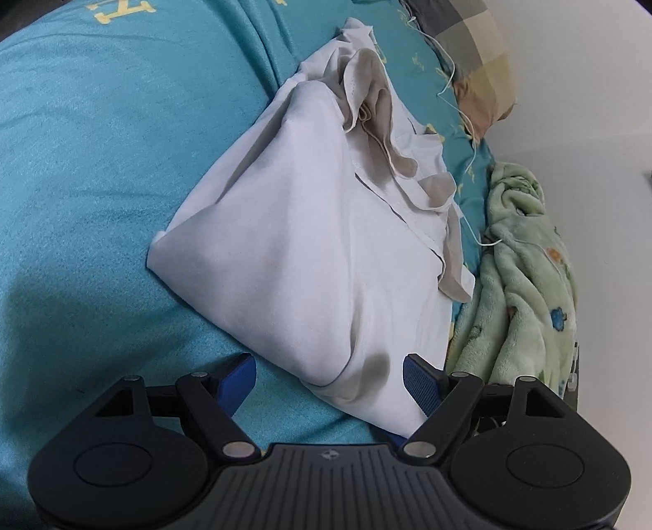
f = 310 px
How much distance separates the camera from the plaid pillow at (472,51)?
73.6 cm or so.
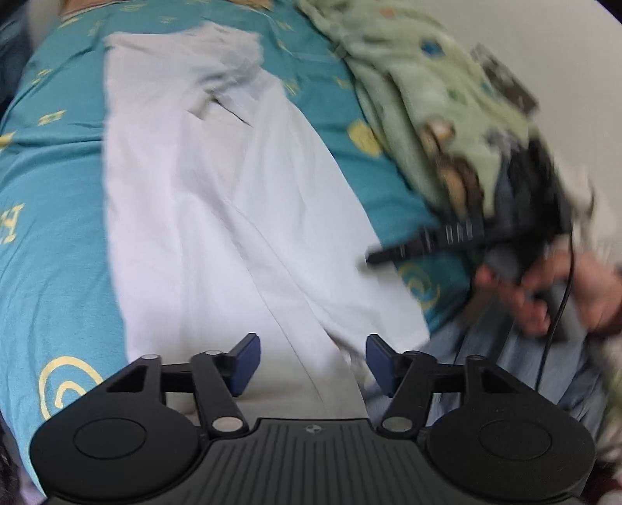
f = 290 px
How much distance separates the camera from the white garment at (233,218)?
23.9 cm or so.
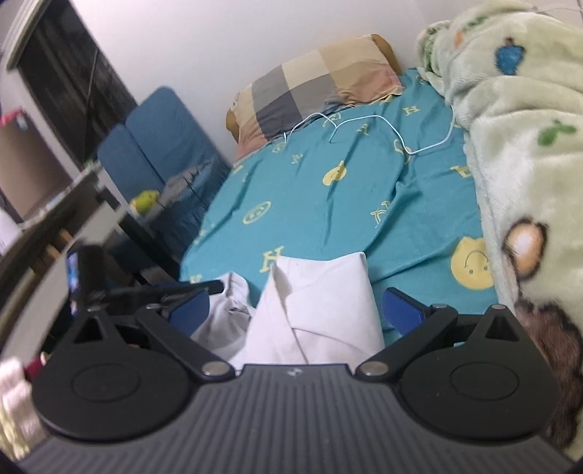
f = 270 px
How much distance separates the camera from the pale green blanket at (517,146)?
16.8 cm or so.
